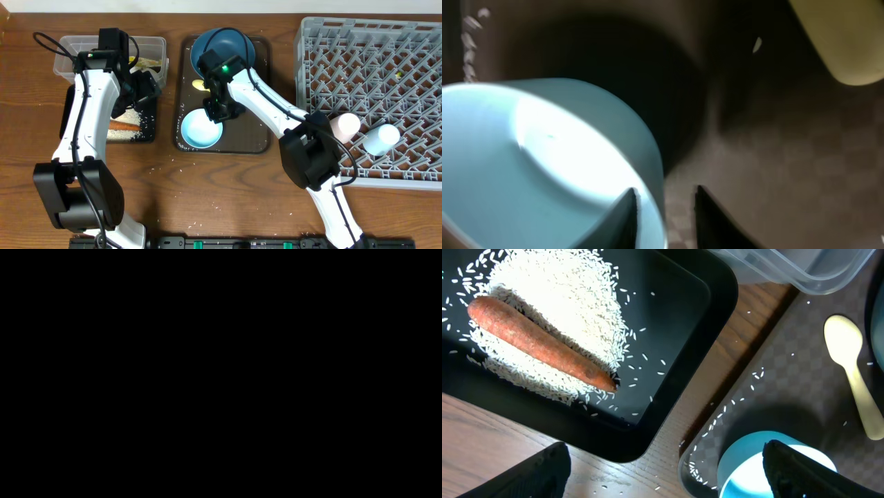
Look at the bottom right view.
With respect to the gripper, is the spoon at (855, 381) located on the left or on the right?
right
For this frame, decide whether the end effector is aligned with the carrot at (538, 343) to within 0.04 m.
No.
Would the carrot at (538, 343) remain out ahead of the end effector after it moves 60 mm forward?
Yes.
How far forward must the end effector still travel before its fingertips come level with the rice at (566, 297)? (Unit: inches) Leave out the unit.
5.1
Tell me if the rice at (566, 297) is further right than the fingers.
No.
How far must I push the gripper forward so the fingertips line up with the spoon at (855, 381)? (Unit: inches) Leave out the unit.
5.5
